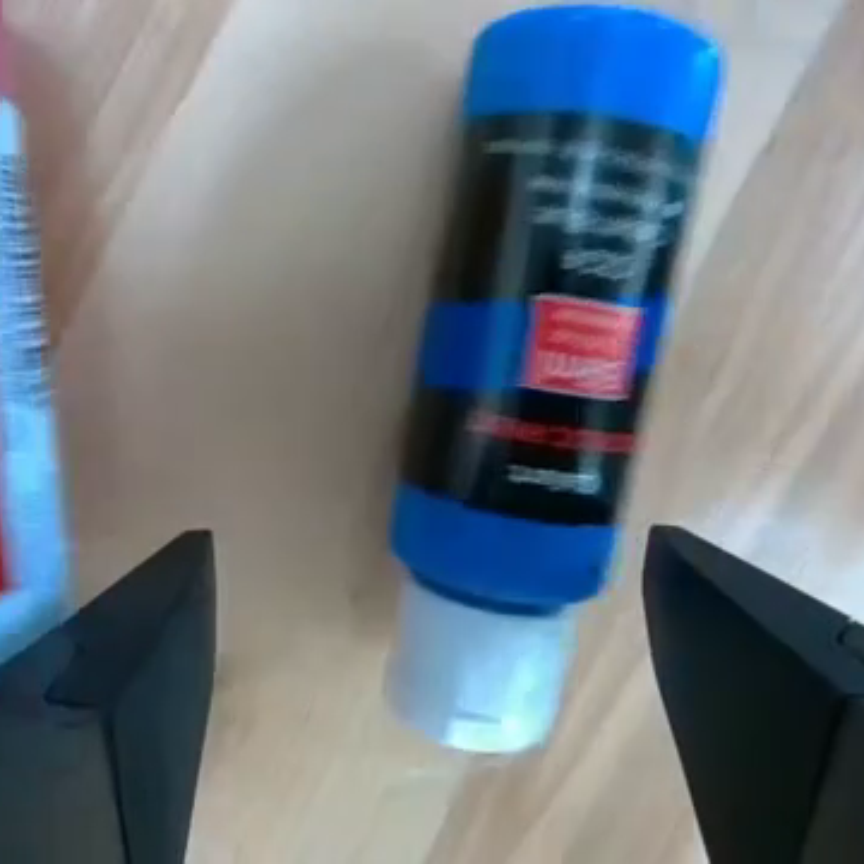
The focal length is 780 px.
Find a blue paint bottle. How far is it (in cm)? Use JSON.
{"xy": [596, 75], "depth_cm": 9.3}
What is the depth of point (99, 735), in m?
0.06
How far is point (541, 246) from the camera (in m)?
0.10
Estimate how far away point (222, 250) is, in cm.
11.5
